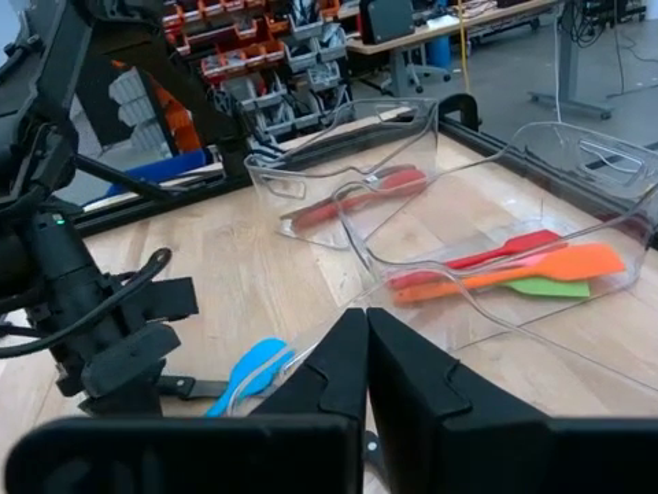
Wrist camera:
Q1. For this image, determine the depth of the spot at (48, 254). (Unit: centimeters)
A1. 28.2 cm

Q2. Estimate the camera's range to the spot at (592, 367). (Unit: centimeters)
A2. 33.1 cm

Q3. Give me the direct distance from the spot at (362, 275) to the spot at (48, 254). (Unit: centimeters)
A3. 30.4 cm

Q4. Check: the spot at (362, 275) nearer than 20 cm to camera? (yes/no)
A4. No

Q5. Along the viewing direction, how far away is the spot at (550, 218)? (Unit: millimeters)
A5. 502 mm

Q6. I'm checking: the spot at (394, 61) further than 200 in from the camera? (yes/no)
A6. No

